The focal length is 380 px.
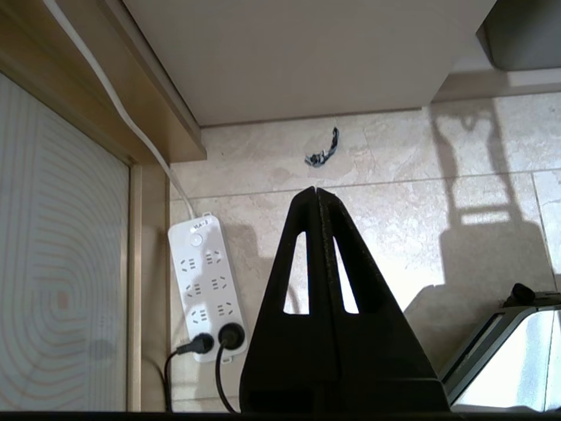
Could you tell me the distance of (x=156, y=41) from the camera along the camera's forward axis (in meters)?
0.431

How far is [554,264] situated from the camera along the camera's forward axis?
588 millimetres

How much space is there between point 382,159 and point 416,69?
158 millimetres

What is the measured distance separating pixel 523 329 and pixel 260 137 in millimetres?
466

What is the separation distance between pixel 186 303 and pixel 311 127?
351mm

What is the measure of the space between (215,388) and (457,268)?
1.368 feet

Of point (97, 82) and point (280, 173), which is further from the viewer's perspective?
point (280, 173)

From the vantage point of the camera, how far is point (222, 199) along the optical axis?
0.637 metres

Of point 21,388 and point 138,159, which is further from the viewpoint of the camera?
point 138,159

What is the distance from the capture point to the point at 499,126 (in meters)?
0.638

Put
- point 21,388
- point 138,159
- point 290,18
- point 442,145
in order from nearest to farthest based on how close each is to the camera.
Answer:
point 21,388
point 290,18
point 138,159
point 442,145

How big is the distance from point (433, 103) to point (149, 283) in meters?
0.543

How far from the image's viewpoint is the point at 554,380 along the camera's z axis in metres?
0.346

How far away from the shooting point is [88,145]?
1.439 ft

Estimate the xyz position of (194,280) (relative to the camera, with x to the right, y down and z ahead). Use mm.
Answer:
(-130, 105, 576)

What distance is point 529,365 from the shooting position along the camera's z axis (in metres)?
0.346

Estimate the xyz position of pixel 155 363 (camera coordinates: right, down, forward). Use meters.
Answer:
(-0.176, 0.215, 0.531)

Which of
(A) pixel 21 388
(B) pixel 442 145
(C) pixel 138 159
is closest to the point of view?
(A) pixel 21 388

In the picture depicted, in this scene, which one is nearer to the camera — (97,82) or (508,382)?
(508,382)

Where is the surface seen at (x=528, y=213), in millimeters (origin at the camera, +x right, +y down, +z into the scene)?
(397, 4, 606)

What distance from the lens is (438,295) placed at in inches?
23.25

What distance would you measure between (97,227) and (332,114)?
410mm

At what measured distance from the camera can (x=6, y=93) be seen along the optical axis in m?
0.319
